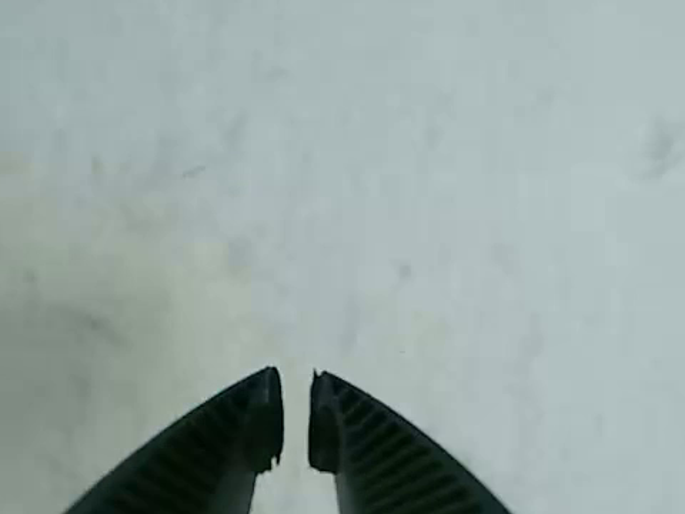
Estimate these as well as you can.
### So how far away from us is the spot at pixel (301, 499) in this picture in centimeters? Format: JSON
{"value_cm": 20.6}

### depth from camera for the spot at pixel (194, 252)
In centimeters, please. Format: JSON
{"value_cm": 23.1}

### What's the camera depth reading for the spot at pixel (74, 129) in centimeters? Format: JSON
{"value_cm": 24.1}

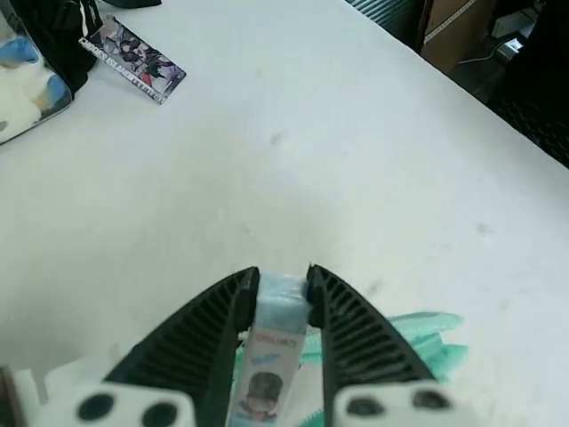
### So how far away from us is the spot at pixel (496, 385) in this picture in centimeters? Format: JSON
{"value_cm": 33.3}

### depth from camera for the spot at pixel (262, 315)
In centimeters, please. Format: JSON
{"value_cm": 13.2}

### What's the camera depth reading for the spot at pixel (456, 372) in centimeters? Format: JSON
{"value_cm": 33.7}

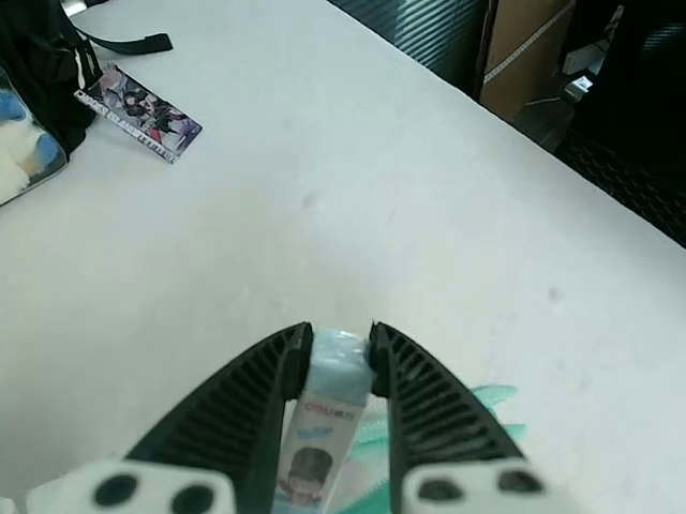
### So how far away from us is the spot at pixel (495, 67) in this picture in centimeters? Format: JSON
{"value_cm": 114.6}

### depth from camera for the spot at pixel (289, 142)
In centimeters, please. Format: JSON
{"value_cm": 47.2}

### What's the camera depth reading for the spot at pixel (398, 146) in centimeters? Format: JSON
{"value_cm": 47.4}

